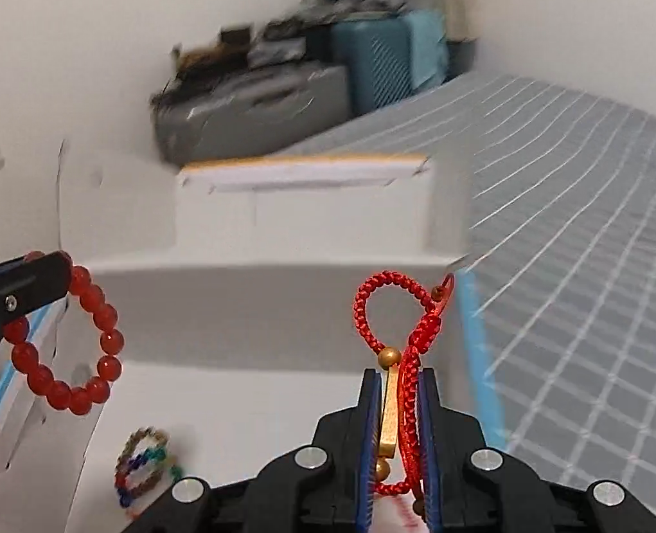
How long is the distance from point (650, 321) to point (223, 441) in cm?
45.7

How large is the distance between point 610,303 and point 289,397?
0.36 m

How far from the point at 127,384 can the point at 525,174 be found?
690 mm

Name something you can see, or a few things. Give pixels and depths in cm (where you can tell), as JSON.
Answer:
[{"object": "multicoloured bead bracelet", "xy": [144, 468]}, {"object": "red braided cord bracelet", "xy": [392, 308]}, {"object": "white box", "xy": [238, 398], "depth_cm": 32.7}]

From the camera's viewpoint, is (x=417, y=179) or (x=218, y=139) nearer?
(x=417, y=179)

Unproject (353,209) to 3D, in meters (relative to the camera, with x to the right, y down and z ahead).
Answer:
(0.031, -0.070, 0.485)

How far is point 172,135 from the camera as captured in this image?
767 millimetres

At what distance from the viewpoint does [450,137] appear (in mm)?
777

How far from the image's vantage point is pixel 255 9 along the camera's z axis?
0.91 metres

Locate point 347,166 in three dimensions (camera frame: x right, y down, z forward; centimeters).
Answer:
(2.2, -12.4, 48.3)

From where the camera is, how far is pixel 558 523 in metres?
0.06

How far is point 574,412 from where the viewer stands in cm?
26.8

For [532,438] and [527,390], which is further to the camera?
[527,390]

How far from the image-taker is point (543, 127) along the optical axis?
30.97 inches

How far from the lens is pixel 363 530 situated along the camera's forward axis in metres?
0.06

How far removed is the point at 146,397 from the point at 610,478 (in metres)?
0.41

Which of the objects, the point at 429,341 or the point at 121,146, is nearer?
the point at 429,341

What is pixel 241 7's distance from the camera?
2.896 ft
